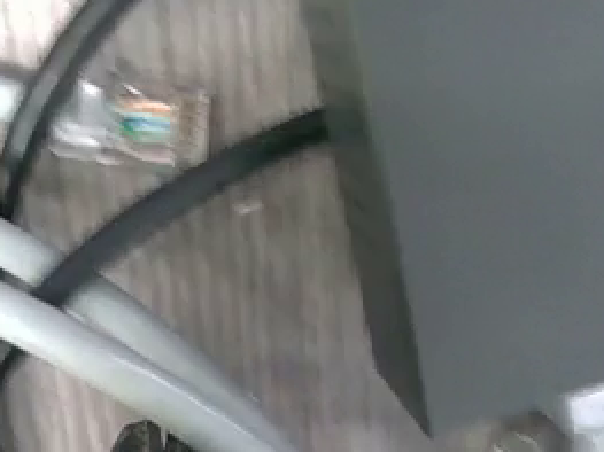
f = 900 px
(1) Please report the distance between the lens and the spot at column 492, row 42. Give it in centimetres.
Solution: 11.5
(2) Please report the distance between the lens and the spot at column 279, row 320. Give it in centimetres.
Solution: 15.4
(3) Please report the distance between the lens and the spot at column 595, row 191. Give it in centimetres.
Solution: 12.4
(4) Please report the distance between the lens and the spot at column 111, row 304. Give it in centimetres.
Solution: 12.7
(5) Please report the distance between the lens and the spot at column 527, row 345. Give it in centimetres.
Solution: 12.8
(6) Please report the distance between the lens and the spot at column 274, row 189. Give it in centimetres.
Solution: 14.7
